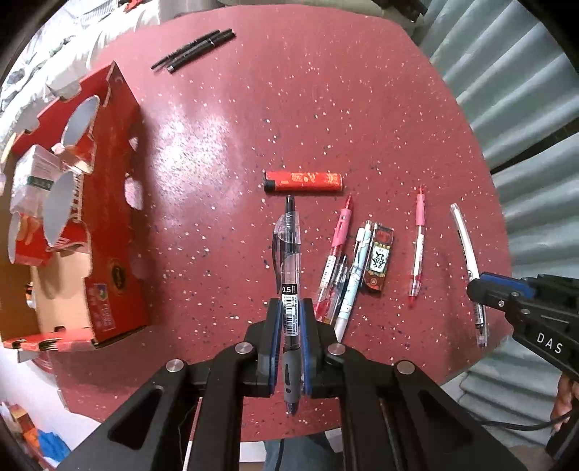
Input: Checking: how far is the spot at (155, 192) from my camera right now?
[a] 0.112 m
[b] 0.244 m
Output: b
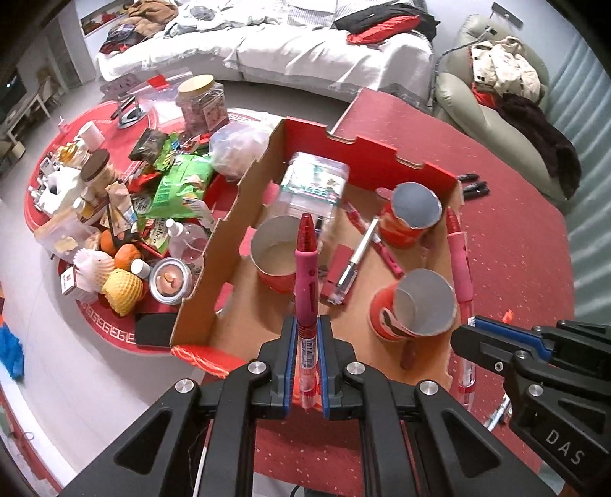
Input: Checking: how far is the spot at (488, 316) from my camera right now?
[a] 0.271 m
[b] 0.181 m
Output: a
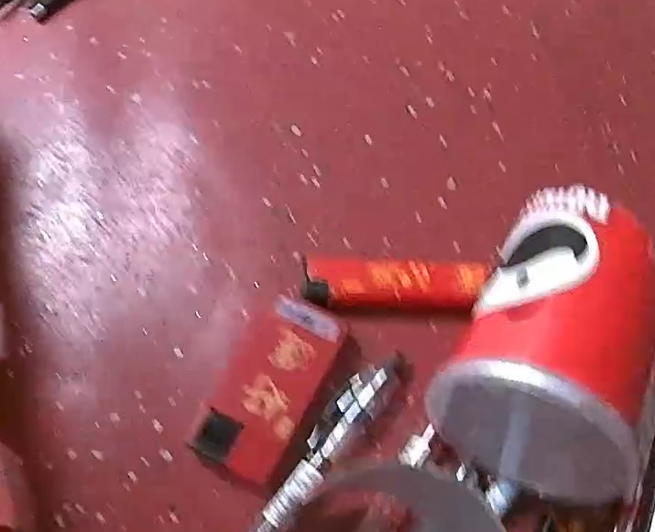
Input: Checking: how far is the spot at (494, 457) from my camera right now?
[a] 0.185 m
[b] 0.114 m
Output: a
